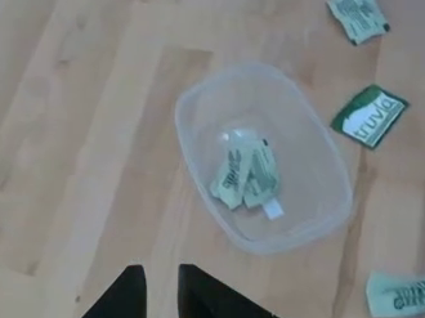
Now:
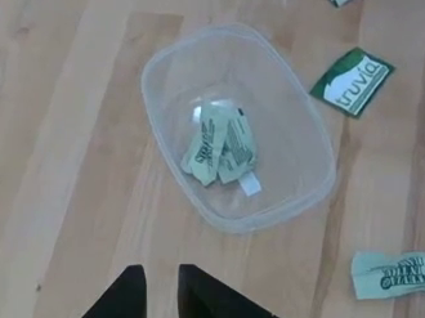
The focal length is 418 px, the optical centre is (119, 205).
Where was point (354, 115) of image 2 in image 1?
[371, 147]
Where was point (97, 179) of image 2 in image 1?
[131, 201]
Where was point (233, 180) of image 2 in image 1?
[257, 205]
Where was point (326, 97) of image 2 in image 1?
[345, 129]
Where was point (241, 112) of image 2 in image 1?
[265, 143]
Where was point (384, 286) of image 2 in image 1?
[397, 306]
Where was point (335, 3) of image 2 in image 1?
[354, 42]
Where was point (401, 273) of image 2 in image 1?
[413, 295]
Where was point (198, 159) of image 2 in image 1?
[226, 184]
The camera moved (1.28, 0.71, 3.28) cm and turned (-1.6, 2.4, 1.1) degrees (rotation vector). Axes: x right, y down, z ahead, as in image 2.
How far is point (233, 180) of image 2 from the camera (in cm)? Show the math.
Same point in image 1: (257, 205)
Lens distortion: small
With the camera's turn undone = (257, 205) rotated by (1.6, -2.4, -1.1) degrees = (238, 191)
Shift in y = 191 − 180 = 11 px
Pixels from centre = 191 − 205 = -14 px
Depth = (focal length × move down − pixels from centre × move ahead) / shift = (418 × 0.71 − (-14) × 3.28) / 11 = (296.78 − (-45.92)) / 11 = 342.7 / 11 = 31.2 cm
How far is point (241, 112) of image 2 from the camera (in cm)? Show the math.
Same point in image 1: (265, 143)
Lens distortion: small
With the camera's turn undone = (265, 143) rotated by (1.6, -2.4, -1.1) degrees = (245, 129)
Shift in y = 129 − 112 = 17 px
Pixels from centre = 129 − 205 = -76 px
Depth = (focal length × move down − pixels from centre × move ahead) / shift = (418 × 0.71 − (-76) × 3.28) / 17 = (296.78 − (-249.28)) / 17 = 546.06 / 17 = 32.1 cm
